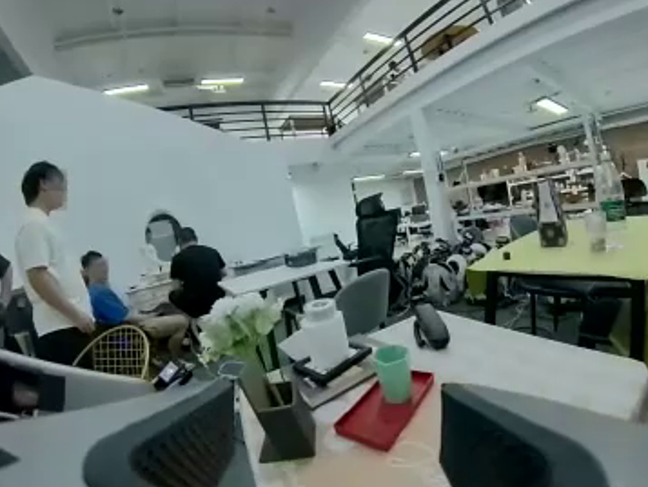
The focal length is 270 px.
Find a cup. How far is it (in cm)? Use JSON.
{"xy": [394, 371], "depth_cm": 42.9}
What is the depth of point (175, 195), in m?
2.561
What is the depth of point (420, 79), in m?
3.191
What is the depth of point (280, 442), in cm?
35.4
